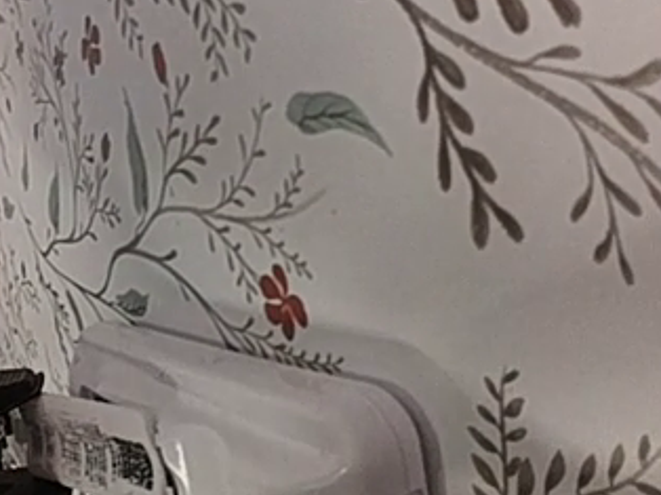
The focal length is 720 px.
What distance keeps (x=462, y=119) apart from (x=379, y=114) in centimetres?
1.6

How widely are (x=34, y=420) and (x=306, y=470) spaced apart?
92 millimetres

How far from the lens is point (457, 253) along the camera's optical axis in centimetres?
9.2

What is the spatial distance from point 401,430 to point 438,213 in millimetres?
34

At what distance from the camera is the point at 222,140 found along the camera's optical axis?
0.448 feet

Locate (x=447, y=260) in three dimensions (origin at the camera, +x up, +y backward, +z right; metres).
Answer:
(-0.002, -0.094, 0.015)

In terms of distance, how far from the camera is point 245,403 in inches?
4.74

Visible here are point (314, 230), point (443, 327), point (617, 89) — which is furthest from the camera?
point (314, 230)

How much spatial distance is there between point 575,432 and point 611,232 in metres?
0.025

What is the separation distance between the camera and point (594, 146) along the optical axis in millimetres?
72

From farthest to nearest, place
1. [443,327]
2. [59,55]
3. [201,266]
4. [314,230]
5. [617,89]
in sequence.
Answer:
[59,55] → [201,266] → [314,230] → [443,327] → [617,89]

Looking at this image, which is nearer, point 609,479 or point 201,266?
point 609,479

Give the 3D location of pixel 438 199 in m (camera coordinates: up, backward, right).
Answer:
(0.006, -0.093, 0.014)

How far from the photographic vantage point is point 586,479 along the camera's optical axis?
8.2cm

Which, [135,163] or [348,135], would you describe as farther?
[135,163]

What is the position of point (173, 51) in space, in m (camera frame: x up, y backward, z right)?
(0.042, -0.147, -0.033)

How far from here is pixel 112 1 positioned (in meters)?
0.170

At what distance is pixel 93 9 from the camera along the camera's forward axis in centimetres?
18.1

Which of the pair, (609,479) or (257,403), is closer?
(609,479)

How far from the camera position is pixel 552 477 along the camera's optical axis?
8.6cm

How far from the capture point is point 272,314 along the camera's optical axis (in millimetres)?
135

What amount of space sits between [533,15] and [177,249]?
0.366ft

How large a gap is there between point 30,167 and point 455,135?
0.766ft
